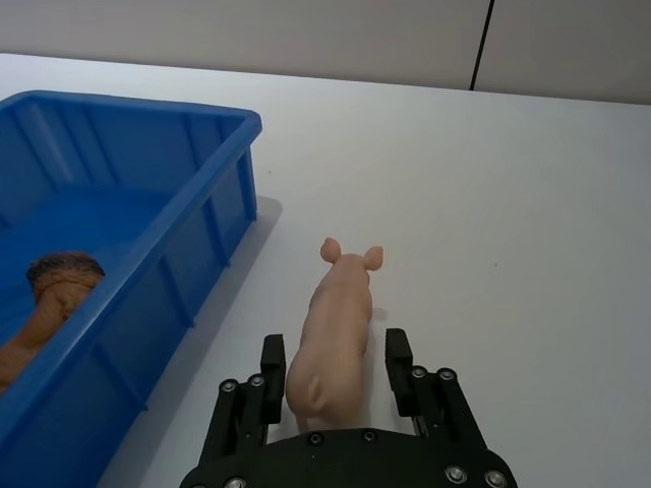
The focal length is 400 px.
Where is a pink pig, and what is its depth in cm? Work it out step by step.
Position in the image: (336, 306)
Endpoints: (302, 331), (367, 341)
Apparent span = √((367 − 302)² + (341 − 331)²) = 66 px
Real span ≈ 2.7 cm
Distance = focal length × real span / apparent span = 400 × 2.7 / 66 = 16.4 cm
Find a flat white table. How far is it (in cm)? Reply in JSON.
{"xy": [488, 203], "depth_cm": 29.8}
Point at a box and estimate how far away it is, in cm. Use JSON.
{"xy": [154, 245], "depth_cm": 16.3}
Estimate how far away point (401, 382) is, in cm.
15.0
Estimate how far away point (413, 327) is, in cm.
21.8
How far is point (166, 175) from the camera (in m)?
0.288
